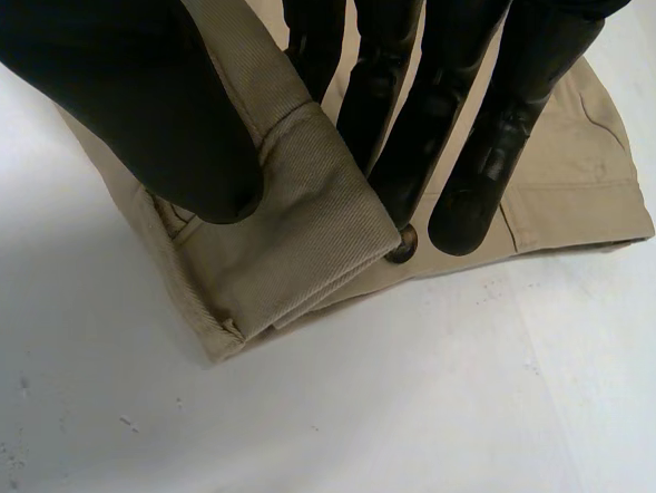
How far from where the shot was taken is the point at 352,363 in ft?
0.599

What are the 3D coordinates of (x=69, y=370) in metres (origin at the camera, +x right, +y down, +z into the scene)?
(-0.079, 0.038, 0.132)

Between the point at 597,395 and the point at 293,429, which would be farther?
the point at 597,395

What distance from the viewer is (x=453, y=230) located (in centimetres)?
11.8

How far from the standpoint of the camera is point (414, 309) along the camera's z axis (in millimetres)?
207

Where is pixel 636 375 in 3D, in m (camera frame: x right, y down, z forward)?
(0.200, 0.083, 0.285)

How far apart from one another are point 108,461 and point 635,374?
0.306m

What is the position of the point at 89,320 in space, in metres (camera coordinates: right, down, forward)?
(-0.076, 0.024, 0.139)

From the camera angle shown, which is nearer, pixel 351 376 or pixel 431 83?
pixel 431 83

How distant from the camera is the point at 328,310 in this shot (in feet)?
0.601

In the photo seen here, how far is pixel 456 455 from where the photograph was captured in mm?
196

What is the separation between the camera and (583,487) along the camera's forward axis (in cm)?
23.1

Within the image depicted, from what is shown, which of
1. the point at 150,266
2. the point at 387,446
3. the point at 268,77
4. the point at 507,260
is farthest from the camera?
the point at 507,260

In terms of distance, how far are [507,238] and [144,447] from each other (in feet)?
0.638

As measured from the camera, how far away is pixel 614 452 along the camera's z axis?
0.827ft

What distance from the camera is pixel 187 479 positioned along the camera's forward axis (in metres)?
0.141

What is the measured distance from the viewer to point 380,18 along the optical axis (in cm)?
12.1

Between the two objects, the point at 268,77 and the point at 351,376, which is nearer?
the point at 268,77

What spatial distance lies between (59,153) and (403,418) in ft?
0.549

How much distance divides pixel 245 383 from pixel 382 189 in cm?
8.5

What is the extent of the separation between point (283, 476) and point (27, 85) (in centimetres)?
16.3

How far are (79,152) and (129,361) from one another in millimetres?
74

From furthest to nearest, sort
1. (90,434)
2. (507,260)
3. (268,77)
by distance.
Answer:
1. (507,260)
2. (90,434)
3. (268,77)
